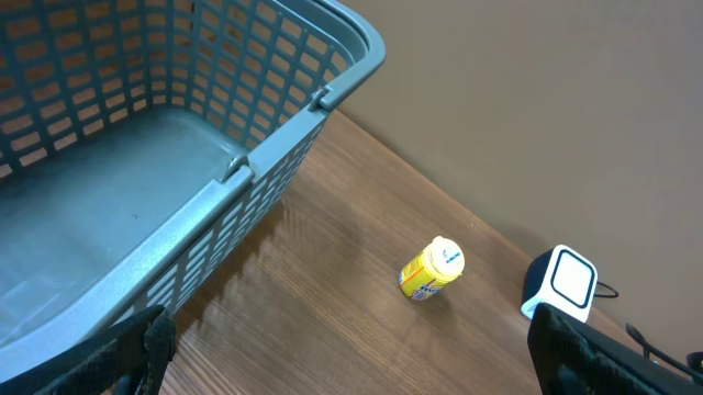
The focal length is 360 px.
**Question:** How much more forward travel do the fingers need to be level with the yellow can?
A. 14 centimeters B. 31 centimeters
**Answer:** B

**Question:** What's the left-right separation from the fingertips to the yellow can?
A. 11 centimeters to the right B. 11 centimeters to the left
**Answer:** A

